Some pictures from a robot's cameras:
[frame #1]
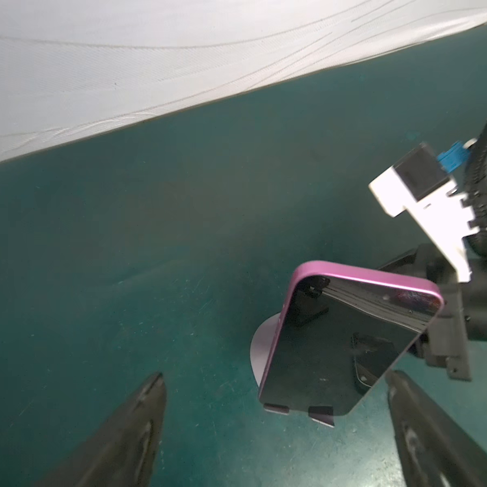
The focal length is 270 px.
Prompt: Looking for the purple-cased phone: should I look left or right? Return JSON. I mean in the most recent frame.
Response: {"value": "right"}

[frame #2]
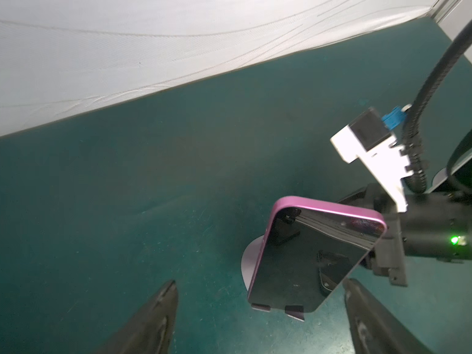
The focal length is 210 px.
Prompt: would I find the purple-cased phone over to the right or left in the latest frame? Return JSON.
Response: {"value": "right"}

